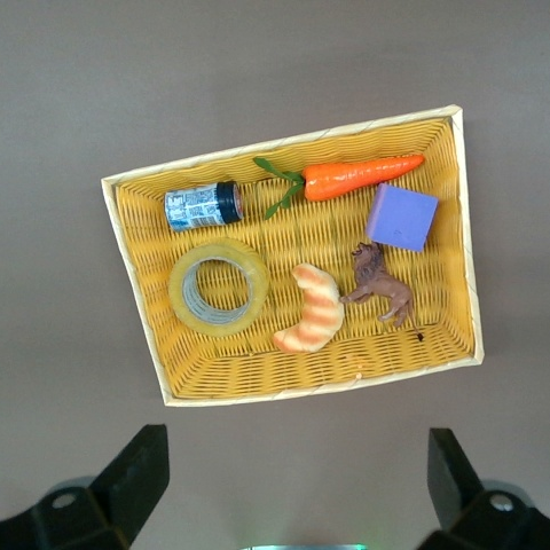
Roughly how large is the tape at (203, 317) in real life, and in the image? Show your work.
True size ~ 11.9 cm
Edge pixels: (172, 305), (267, 272)
Size in pixels = sqrt((267 - 172)**2 + (305 - 272)**2) = 101 px
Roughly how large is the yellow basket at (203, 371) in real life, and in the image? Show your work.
True size ~ 36.8 cm
Edge pixels: (137, 300), (469, 233)
Size in pixels = sqrt((469 - 137)**2 + (300 - 233)**2) = 339 px
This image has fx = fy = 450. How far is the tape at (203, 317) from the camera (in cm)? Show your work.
Depth = focal length * true size / size in pixels = 450 * 11.9 / 101 = 53.0 cm
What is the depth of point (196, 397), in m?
0.518
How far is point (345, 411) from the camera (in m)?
0.574
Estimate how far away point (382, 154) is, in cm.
48.9
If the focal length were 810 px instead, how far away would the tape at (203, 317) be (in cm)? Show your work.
Depth = focal length * true size / size in pixels = 810 * 11.9 / 101 = 95.4 cm
